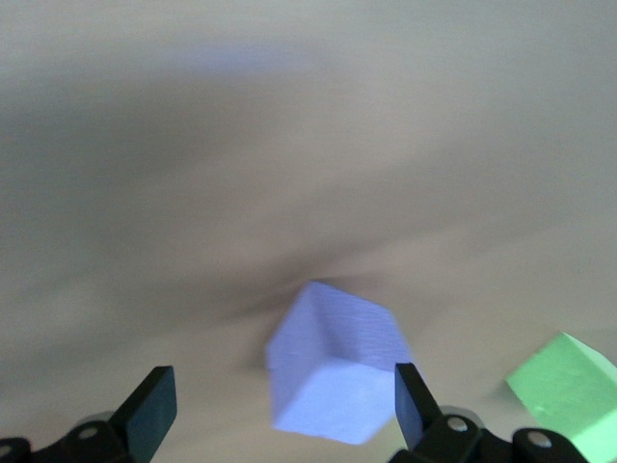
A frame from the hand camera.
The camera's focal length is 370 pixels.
Prompt: To carry something from the green cube near <570, 391> over to the loose purple block near <333, 371>, which direction in the camera image does the arm travel, left or right?
Response: left

Prompt: Which way, right or left, should the view swing so the shot moves off the green cube near <570, 391> and onto the loose purple block near <333, 371>?
Response: left

Prompt: Would the lens need a longer focus distance for the green cube near <570, 391> than for the loose purple block near <333, 371>?
Response: yes

Prompt: Considering only the green cube near <570, 391> and the loose purple block near <333, 371>, is the loose purple block near <333, 371> in the background or the foreground?
Response: the foreground

